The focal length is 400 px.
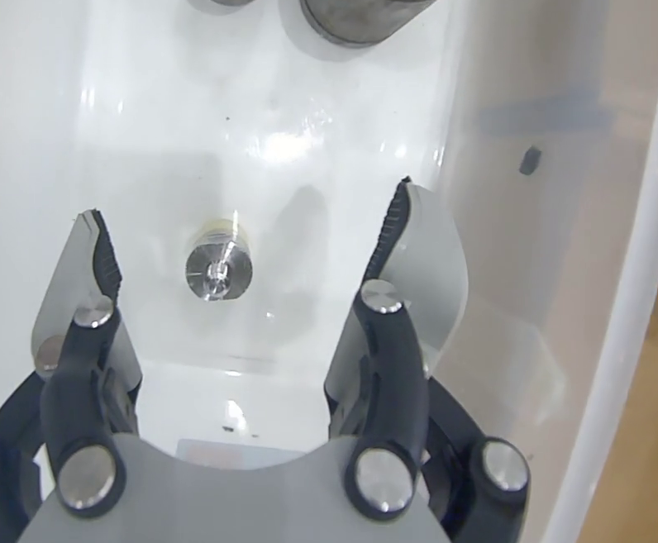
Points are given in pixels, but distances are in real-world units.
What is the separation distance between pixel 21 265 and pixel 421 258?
0.165m

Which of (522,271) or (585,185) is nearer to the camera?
(585,185)

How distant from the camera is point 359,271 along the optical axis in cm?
20.5

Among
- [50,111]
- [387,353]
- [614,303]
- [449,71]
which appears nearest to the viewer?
[387,353]

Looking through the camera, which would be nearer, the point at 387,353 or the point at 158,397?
the point at 387,353

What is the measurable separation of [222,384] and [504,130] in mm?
175

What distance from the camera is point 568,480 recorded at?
13.2 centimetres

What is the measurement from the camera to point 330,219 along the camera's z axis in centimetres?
19.4

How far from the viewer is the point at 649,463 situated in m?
0.277

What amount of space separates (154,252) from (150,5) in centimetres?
11.4

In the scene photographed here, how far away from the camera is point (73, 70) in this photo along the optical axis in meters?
0.146

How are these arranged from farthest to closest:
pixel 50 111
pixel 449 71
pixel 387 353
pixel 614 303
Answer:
pixel 449 71, pixel 50 111, pixel 614 303, pixel 387 353

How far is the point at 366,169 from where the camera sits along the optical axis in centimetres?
19.0

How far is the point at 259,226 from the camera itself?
187 mm

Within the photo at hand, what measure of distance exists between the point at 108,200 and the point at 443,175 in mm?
160

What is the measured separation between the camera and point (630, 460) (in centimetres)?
27.2

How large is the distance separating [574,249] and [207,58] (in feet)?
0.517

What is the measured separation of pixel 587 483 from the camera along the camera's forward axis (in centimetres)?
13.2

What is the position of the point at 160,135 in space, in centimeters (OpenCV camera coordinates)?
(-7.7, -6.1, 16.4)

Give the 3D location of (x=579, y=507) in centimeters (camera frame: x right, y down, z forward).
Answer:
(7.2, 6.8, 13.3)

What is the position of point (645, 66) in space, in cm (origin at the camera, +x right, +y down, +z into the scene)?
(8.5, -5.4, 10.8)

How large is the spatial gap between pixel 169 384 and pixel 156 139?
0.406 ft

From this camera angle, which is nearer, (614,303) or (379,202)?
(614,303)
